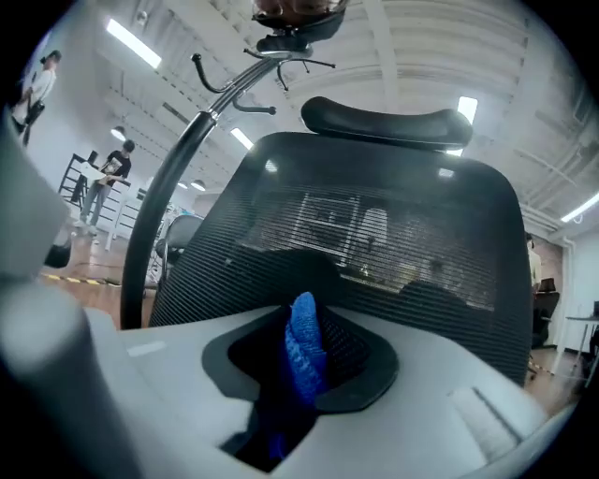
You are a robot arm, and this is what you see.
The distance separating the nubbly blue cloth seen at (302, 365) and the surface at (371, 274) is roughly 9 cm.
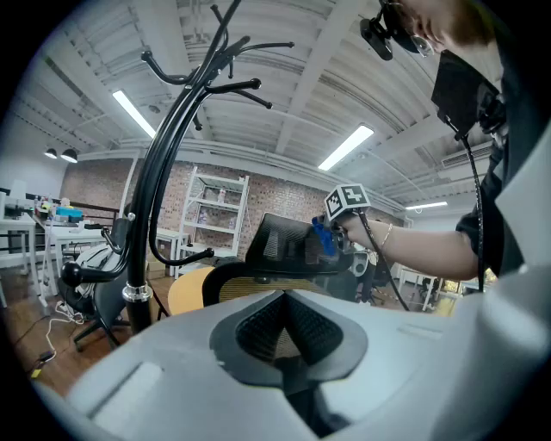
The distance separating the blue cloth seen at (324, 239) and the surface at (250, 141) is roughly 297 cm.
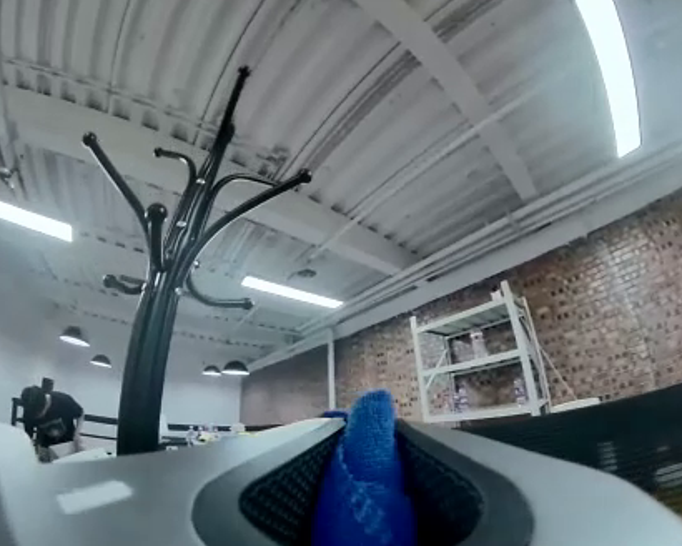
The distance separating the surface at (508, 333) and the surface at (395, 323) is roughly 157 cm.
